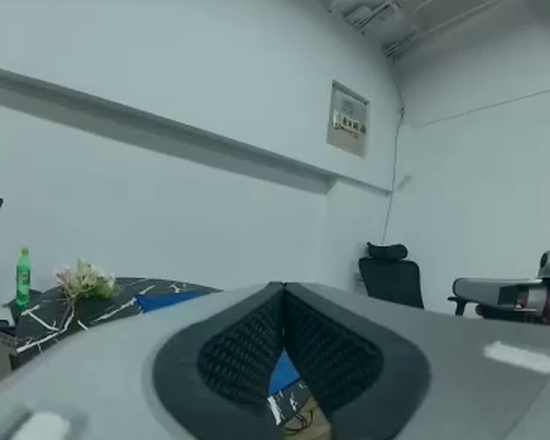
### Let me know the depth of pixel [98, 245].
1.0 m.

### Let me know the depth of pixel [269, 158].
1.5 m.

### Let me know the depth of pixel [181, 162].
1.2 m.

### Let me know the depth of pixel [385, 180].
1.9 m.

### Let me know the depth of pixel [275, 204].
1.5 m.

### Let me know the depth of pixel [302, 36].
1.4 m.

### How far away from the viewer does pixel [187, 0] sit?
1.0 m.

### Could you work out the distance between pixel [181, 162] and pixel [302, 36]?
1.3 m.

